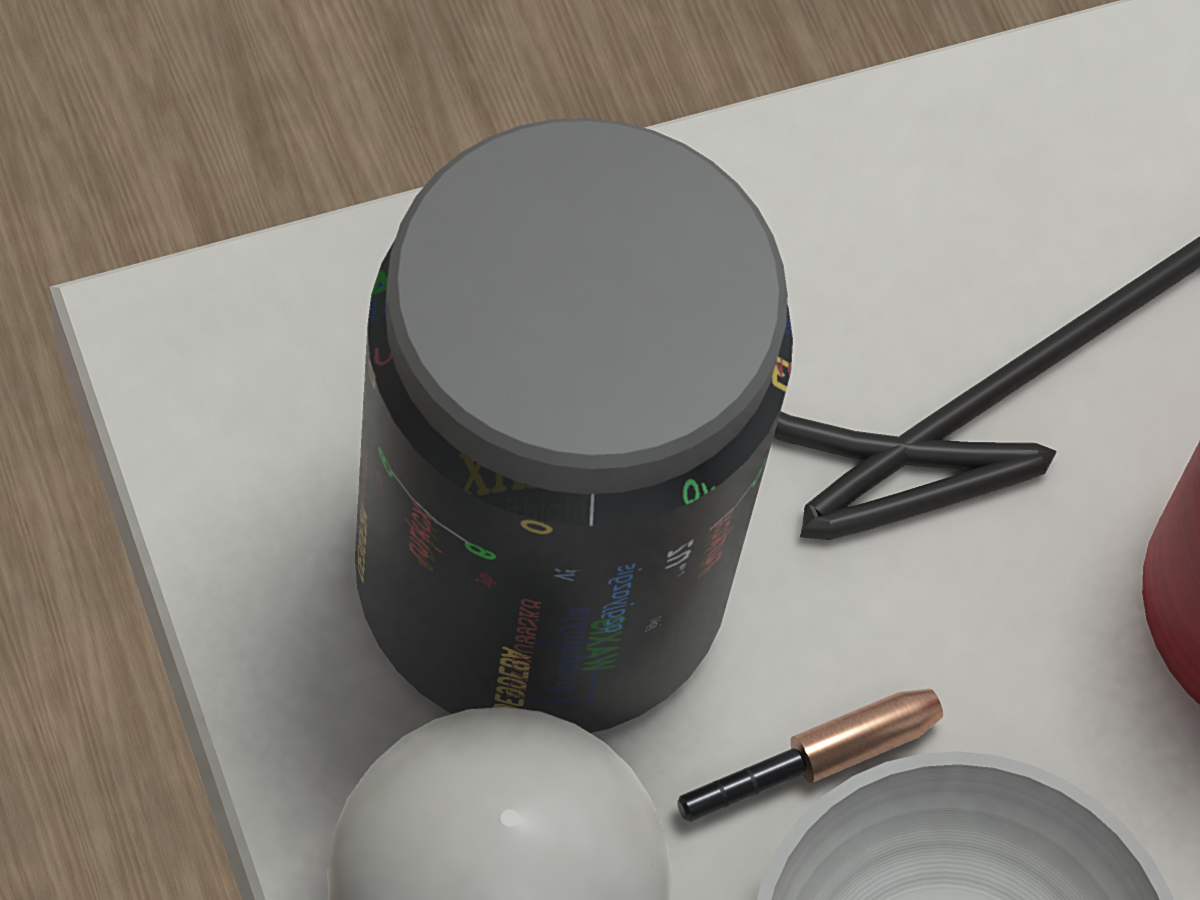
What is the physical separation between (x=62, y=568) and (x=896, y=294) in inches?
30.89

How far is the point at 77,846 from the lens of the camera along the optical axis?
4.990ft

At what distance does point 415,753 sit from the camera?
73.3 centimetres

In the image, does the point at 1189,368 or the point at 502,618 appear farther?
the point at 1189,368

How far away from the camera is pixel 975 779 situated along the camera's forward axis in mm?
780

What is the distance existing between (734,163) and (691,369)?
190 millimetres

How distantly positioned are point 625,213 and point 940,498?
0.155 meters

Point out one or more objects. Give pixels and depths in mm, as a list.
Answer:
- plug [823, 750]: 795 mm

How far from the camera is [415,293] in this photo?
69.6 cm

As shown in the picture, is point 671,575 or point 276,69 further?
point 276,69

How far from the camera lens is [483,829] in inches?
28.18

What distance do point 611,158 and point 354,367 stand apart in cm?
14.6

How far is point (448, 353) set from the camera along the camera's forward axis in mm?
690

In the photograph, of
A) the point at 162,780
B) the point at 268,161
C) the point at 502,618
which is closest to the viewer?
the point at 502,618

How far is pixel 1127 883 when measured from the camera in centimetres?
77.5

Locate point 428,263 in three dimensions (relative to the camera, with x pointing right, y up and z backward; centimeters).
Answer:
(-3.3, 3.6, -69.9)

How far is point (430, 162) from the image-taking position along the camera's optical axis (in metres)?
1.687

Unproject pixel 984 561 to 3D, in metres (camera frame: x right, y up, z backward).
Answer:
(0.089, -0.026, -0.831)
